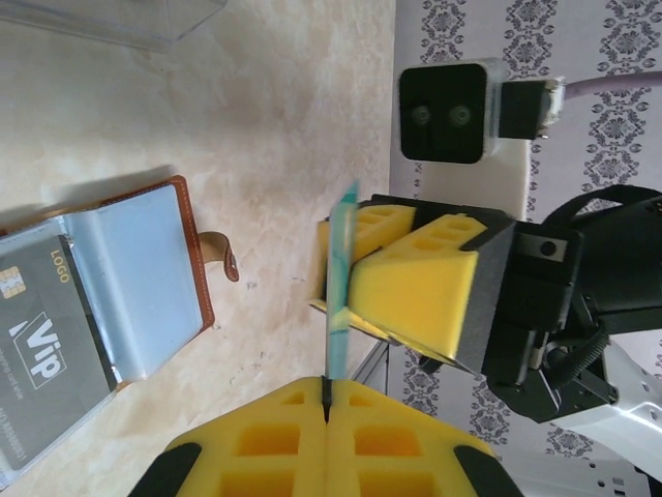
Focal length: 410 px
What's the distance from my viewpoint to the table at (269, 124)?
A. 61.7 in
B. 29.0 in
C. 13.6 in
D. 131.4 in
C
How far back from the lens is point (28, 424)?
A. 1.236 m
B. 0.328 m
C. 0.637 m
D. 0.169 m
D
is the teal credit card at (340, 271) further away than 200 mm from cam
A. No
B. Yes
A
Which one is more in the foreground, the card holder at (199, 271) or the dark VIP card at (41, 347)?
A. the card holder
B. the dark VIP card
B
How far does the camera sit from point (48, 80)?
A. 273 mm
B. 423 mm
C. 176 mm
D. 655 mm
C
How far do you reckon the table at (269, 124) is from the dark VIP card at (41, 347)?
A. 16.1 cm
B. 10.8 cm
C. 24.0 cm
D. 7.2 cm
C
